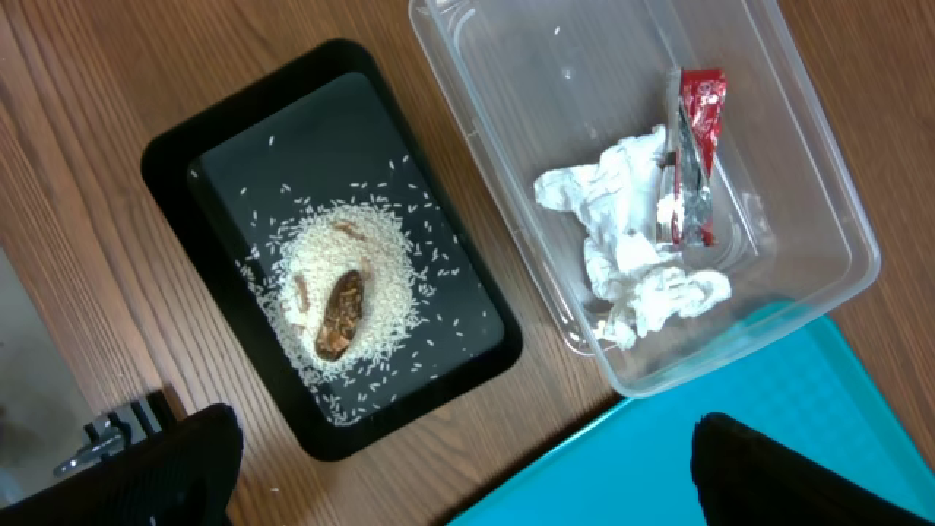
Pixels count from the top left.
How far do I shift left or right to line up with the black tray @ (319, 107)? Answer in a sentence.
Measured left/right from the fingertips, the black tray @ (319, 107) sits 11.7 cm left.

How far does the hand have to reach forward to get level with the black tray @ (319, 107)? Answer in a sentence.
Only counting the approach direction, the black tray @ (319, 107) is forward of the fingertip plane by 31.3 cm.

